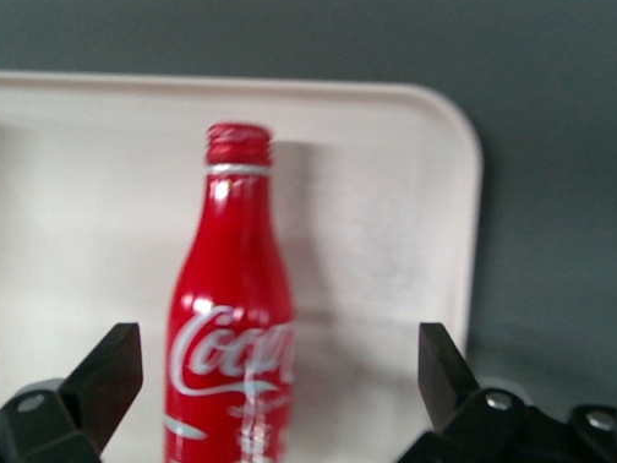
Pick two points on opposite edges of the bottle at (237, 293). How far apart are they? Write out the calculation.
Real span ≈ 4.8 cm
Edges: (175, 291), (292, 296)
Apparent span = √((292 − 175)² + (296 − 291)²) = 117 px
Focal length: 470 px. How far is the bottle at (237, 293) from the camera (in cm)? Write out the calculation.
Distance = focal length × real span ÷ apparent span = 470 × 4.8 ÷ 117 = 19.3 cm
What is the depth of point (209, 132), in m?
0.210
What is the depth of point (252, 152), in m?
0.205
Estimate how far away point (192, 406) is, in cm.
17.6
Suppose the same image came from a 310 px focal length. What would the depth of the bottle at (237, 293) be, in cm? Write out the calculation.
Distance = focal length × real span ÷ apparent span = 310 × 4.8 ÷ 117 = 12.7 cm
